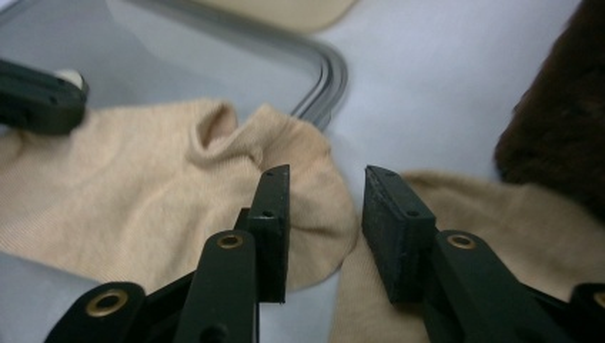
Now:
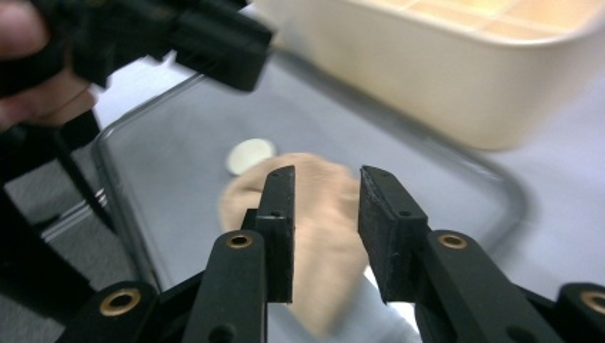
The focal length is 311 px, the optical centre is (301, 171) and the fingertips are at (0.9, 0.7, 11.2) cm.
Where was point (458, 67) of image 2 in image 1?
out of view
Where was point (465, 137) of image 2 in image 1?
[288, 21]
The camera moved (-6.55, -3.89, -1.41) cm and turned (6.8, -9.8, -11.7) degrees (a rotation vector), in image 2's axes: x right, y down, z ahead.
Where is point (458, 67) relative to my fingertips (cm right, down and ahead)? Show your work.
Same point in image 1: out of view, so can't triangulate
Depth by eye ~ 15.9 cm
Right of the camera = (x - centre x) * depth / focal length = (458 - 301) * 15.9 / 311 = 8.0 cm
Down from the camera = (y - centre y) * depth / focal length = (67 - 171) * 15.9 / 311 = -5.3 cm
From the fingertips = (right, down, depth) - fingertips = (8.0, -5.3, 15.9) - (0.9, 0.7, 11.2) = (7.1, -6.0, 4.7) cm
Between the fingers? no
